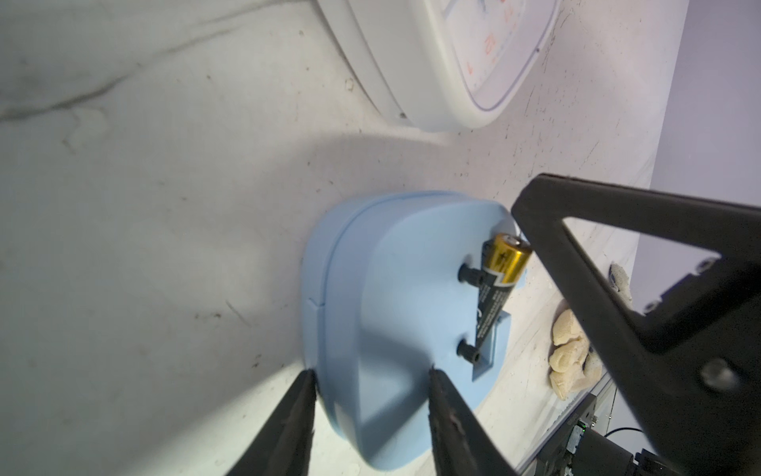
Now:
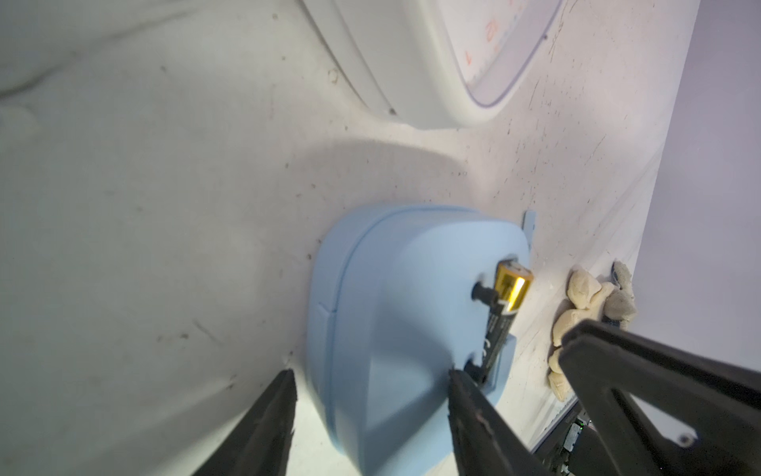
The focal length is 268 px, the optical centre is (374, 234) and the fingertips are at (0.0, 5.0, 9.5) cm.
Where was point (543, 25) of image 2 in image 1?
[536, 40]
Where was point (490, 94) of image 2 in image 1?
[489, 100]
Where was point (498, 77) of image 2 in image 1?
[497, 85]
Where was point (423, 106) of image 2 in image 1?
[431, 109]
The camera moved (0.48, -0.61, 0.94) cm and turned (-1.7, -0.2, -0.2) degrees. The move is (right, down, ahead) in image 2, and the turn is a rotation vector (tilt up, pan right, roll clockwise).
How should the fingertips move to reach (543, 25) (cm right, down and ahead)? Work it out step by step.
In image 1: (536, 40)
Lens distortion: small
With the camera's turn undone = (536, 40) rotated by (1.7, 0.2, 0.2) degrees = (542, 28)
Parallax in y = 28 - 25 = 3 px, too small to triangulate
Estimated depth ≈ 9.2 cm
Right of the camera ≈ 5.9 cm
Down from the camera ≈ -6.7 cm
Offset = (right, down, depth) - fingertips = (5.9, -6.7, 9.2) - (0.0, 5.0, 9.5) = (5.9, -11.7, -0.3) cm
Between the fingers? no
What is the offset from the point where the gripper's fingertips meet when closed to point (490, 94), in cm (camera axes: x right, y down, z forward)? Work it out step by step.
In image 1: (489, 100)
Lens distortion: small
With the camera's turn undone = (489, 100) rotated by (1.7, 0.2, 0.2) degrees = (492, 90)
Parallax in y = 90 - 94 = -4 px, too small to triangulate
Estimated depth ≈ 8.2 cm
Right of the camera ≈ 3.6 cm
Down from the camera ≈ -4.1 cm
Offset = (right, down, depth) - fingertips = (3.6, -4.1, 8.2) - (0.0, 5.0, 9.5) = (3.6, -9.1, -1.3) cm
Between the fingers? no
